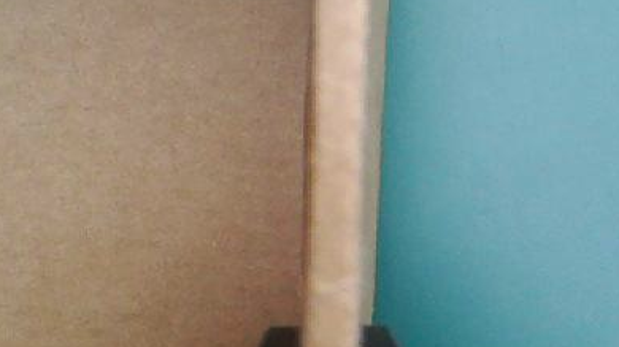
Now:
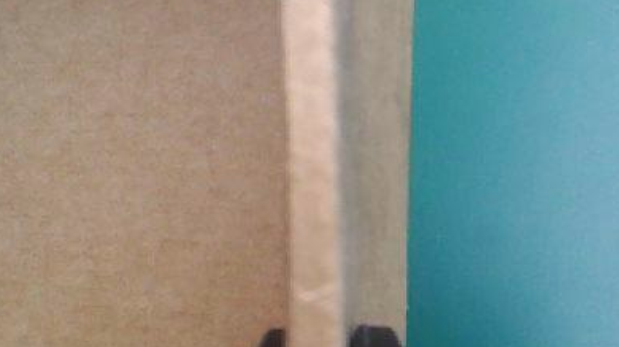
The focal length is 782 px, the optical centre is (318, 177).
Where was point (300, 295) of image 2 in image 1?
moved
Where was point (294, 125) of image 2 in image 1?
moved
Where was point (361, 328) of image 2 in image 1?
moved
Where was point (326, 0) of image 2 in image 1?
moved
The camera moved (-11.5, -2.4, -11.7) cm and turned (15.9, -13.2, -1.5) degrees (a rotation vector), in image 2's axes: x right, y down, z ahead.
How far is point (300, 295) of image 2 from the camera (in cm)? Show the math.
Match in image 1: it moved, so can't triangulate
Depth: about 8.2 cm
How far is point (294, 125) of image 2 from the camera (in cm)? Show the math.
Match in image 1: it moved, so can't triangulate
Depth: about 8.0 cm
